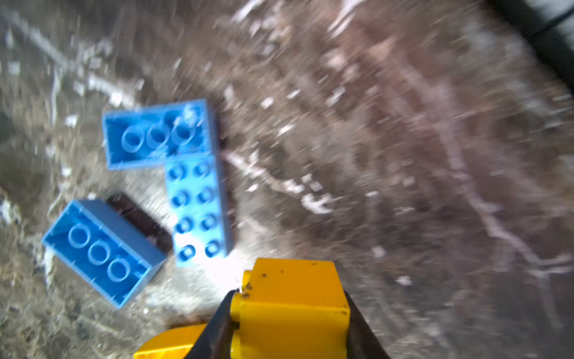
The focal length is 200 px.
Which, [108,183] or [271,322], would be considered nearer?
[271,322]

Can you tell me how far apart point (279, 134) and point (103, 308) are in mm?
179

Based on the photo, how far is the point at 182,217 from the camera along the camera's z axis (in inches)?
5.13

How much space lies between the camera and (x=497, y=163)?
15.2 centimetres

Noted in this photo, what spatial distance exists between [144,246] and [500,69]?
0.932 feet

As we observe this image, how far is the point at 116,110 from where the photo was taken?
0.149m

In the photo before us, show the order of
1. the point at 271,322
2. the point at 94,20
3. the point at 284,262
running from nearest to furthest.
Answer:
the point at 271,322, the point at 284,262, the point at 94,20

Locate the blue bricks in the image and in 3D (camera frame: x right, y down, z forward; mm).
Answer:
[195,202], at (-58, 10, 131)

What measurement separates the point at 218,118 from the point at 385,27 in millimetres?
140

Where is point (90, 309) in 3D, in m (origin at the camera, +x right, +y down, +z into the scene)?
(-0.146, 0.086, 0.150)

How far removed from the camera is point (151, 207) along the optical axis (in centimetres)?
15.0

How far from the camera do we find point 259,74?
15.0 centimetres

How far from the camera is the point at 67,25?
14.8 cm

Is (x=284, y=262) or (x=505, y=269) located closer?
(x=284, y=262)

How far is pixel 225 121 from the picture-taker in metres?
0.150

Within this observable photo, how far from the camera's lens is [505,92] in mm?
151

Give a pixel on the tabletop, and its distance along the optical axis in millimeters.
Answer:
[214, 273], 151 millimeters

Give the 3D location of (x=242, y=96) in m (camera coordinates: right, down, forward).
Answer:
(-0.032, -0.062, 0.150)

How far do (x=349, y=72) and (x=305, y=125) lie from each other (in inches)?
1.94
